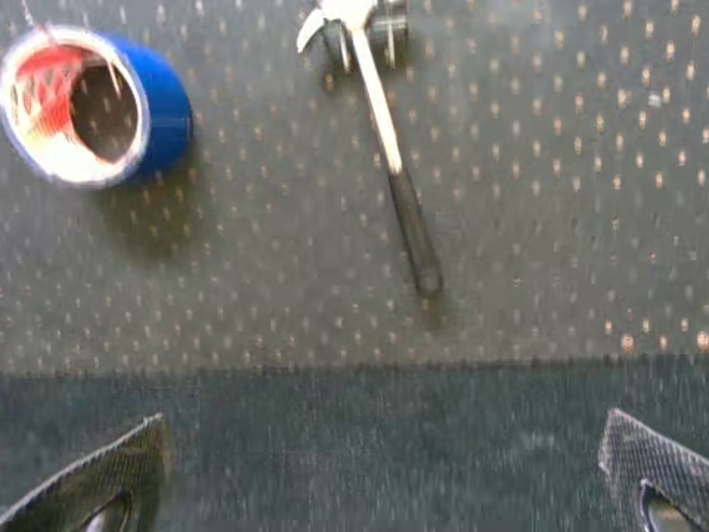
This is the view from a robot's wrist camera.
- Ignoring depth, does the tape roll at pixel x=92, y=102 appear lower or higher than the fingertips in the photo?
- The tape roll at pixel x=92, y=102 is higher in the photo.
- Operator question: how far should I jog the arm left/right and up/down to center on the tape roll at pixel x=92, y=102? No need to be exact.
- 202 millimetres to the left and 20 millimetres up, then it's aligned.
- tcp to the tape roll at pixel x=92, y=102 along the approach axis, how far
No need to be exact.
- 260 millimetres ahead.
